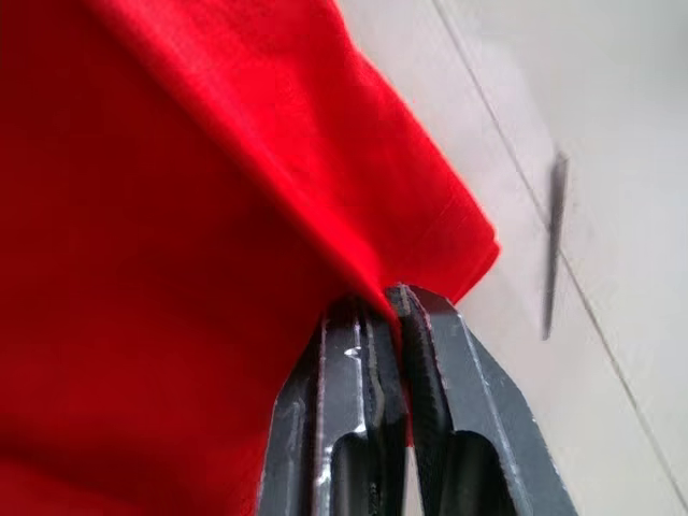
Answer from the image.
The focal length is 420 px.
camera depth of pixel (415, 299)	8 cm
pixel (391, 490) observed depth	6 cm
distance camera to pixel (407, 273)	11 cm
range to pixel (552, 198)	16 cm
pixel (435, 409) range from camera	6 cm
pixel (298, 376) distance from lens	7 cm
3D distance between pixel (298, 376) and pixel (263, 22)	7 cm
